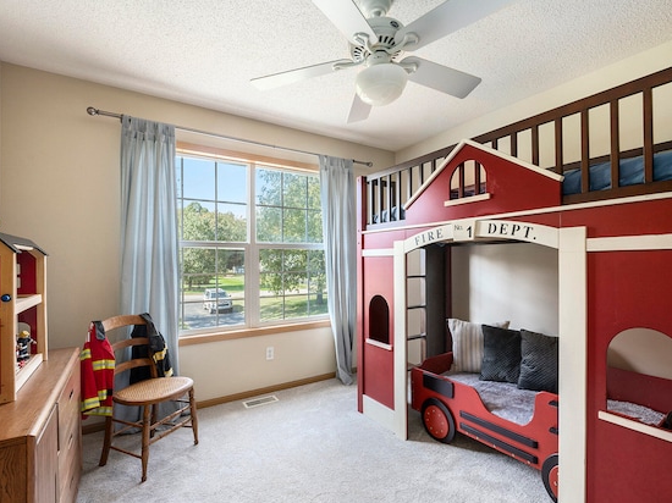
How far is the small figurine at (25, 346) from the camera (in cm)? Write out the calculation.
Opposite edges: (21, 330), (20, 367)
True size ≈ 18.8 cm
Size in the image = √((21 - 20)² + (367 - 330)²) = 37 px
Focal length ≈ 340 px
Distance from the camera = focal length · true size / size in the image = 340 · 18.8 / 37 = 172.8 cm
